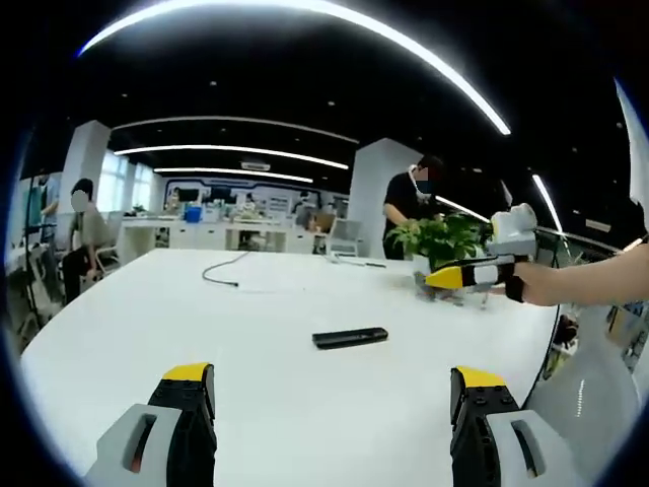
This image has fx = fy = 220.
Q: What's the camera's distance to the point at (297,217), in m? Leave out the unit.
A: 3.303
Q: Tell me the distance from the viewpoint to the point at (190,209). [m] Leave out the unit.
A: 2.590
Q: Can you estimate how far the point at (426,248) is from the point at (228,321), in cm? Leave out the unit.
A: 69.5
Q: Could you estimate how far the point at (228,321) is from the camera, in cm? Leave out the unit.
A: 38.4
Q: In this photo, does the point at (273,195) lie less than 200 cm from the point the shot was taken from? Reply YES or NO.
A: NO.
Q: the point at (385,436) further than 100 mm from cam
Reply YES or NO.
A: YES.
